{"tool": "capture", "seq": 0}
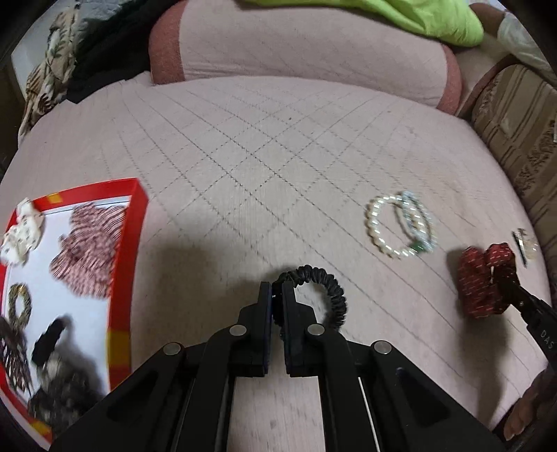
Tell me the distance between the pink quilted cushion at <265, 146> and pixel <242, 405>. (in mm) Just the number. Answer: 235
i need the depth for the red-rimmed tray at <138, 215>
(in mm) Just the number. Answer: 153
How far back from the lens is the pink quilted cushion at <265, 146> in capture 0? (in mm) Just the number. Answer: 216
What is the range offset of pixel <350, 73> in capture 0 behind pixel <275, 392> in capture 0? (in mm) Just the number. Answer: 230
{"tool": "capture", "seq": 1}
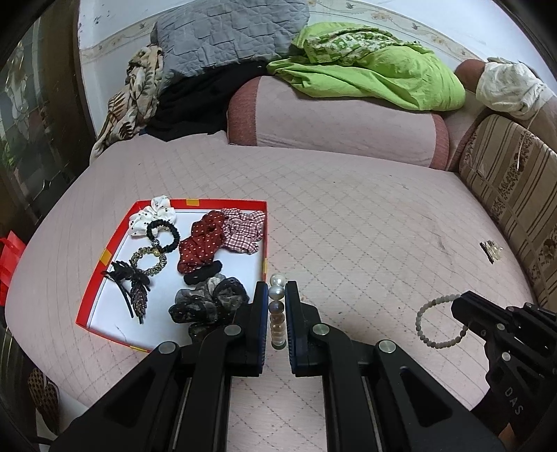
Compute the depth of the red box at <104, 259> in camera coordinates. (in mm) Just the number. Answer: 260
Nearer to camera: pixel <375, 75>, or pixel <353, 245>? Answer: pixel <353, 245>
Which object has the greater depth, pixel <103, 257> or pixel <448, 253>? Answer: pixel <448, 253>
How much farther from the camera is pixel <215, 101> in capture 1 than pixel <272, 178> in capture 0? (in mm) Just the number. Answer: 384
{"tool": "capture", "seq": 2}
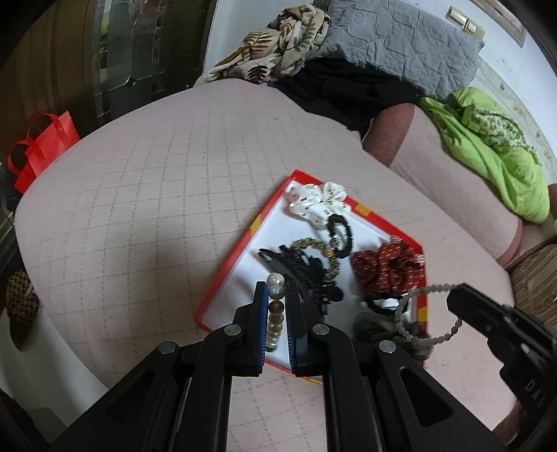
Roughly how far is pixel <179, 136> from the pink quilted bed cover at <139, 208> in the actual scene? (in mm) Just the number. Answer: 193
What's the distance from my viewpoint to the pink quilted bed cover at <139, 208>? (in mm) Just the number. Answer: 236
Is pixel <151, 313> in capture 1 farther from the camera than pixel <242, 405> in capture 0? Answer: yes
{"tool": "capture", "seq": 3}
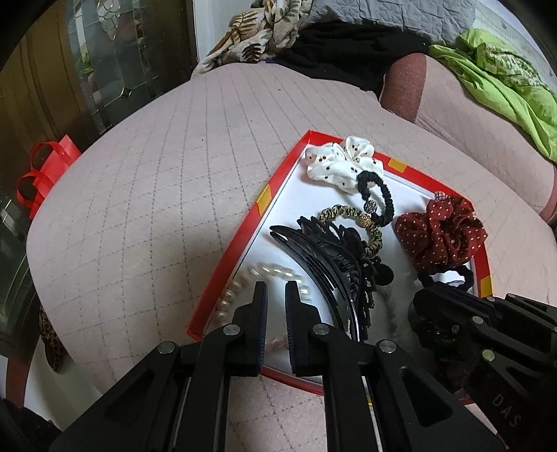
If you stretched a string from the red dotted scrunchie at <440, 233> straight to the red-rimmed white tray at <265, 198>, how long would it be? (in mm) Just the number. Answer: 168
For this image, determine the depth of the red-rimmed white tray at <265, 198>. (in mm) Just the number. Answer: 185
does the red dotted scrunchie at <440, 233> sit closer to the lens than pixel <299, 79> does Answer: yes
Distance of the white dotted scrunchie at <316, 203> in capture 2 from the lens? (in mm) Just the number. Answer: 269
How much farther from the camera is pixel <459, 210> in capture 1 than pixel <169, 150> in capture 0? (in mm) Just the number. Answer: 222
